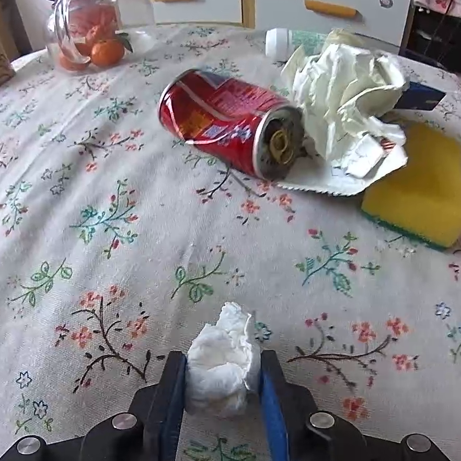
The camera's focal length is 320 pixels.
Operator: In top-left-origin pixel coordinates, would checking whether the y of the yellow sponge exceeds the y of the crumpled white tissue return true?
A) no B) yes
Robot: A
Operator: Does a band rising from the image's bottom edge touch the crumpled white tissue before it touches the yellow sponge?
A) no B) yes
Robot: B
Operator: A tight bounding box around the crumpled white tissue must grow to also include the yellow sponge. Which side edge has to be pushed outward, the right or left one?
A) right B) left
Robot: A
Operator: After img = np.fliplr(img), which side of the yellow sponge is the crumpled white tissue on, left or right?
A) left B) right
Robot: B
